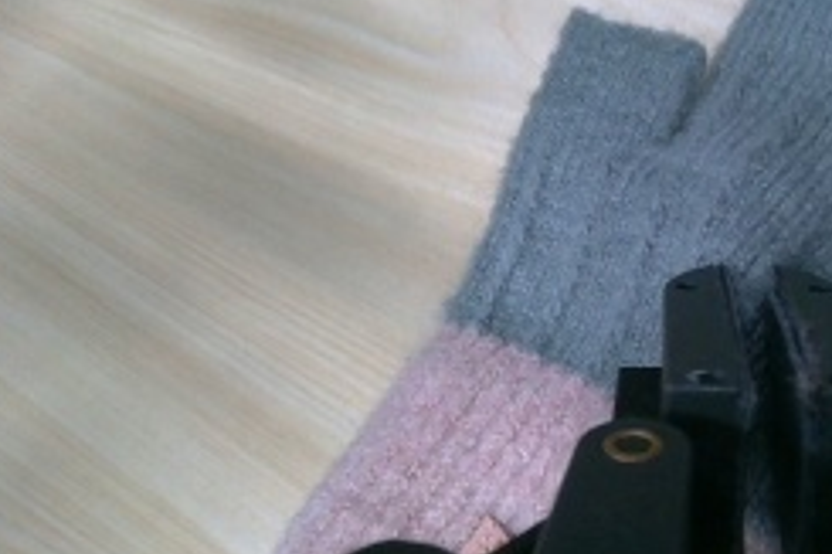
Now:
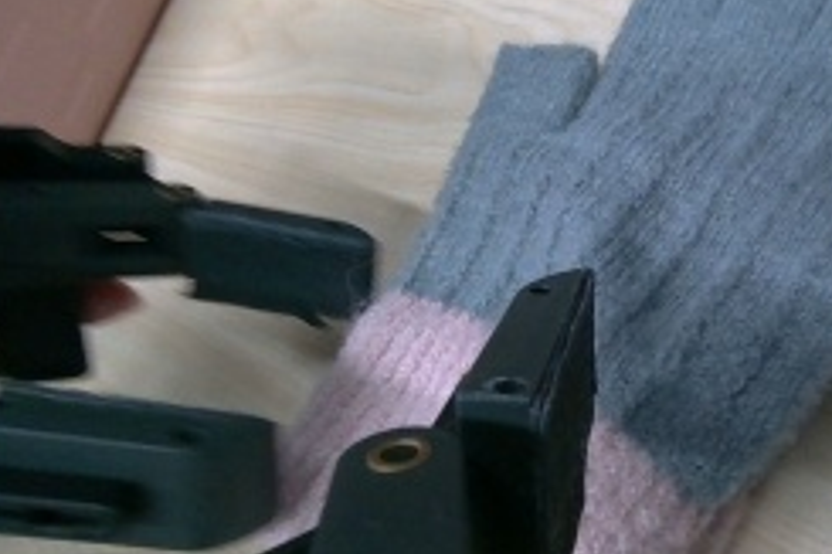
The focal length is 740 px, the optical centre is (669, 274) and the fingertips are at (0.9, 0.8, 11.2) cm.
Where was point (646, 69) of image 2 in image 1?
[774, 84]
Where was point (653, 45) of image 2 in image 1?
[781, 58]
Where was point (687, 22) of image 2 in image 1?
[823, 40]
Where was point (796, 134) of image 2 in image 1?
out of view
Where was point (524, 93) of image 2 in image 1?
[612, 84]
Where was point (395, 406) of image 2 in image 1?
[485, 484]
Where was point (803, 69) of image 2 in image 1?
out of view
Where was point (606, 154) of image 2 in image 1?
[743, 184]
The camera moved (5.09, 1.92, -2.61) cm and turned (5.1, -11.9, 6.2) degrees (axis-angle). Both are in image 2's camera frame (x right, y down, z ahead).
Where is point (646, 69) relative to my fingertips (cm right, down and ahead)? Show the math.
In image 1: (774, 84)
Lens distortion: small
With the camera's turn undone = (774, 84) rotated by (-5.1, 11.9, -6.2) degrees = (915, 126)
Disparity in x = 915 - 646 = 269 px
Pixels from centre = 915 - 669 = 246 px
Depth = (focal length * move right - pixels from centre * move ahead) / disparity = (740 * 5.09 - 246 * (-2.61)) / 269 = (3766.6 - (-642.06)) / 269 = 4408.66 / 269 = 16.4 cm
Right of the camera = (x - centre x) * depth / focal length = (646 - 669) * 16.4 / 740 = -0.5 cm
Down from the camera = (y - centre y) * depth / focal length = (69 - 274) * 16.4 / 740 = -4.5 cm
From the fingertips = (right, down, depth) - fingertips = (-0.5, -4.5, 16.4) - (0.9, 0.8, 11.2) = (-1.4, -5.3, 5.2) cm
If I closed now, would that point be between the fingertips? no
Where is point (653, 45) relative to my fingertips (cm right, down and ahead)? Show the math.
In image 1: (781, 58)
Lens distortion: small
With the camera's turn undone = (781, 58) rotated by (-5.1, 11.9, -6.2) degrees = (919, 99)
Disparity in x = 919 - 653 = 266 px
Pixels from centre = 919 - 669 = 250 px
Depth = (focal length * move right - pixels from centre * move ahead) / disparity = (740 * 5.09 - 250 * (-2.61)) / 266 = (3766.6 - (-652.5)) / 266 = 4419.1 / 266 = 16.6 cm
Right of the camera = (x - centre x) * depth / focal length = (653 - 669) * 16.6 / 740 = -0.4 cm
Down from the camera = (y - centre y) * depth / focal length = (45 - 274) * 16.6 / 740 = -5.1 cm
From the fingertips = (right, down, depth) - fingertips = (-0.4, -5.1, 16.6) - (0.9, 0.8, 11.2) = (-1.3, -5.9, 5.4) cm
If I closed now, would that point be between the fingertips? no
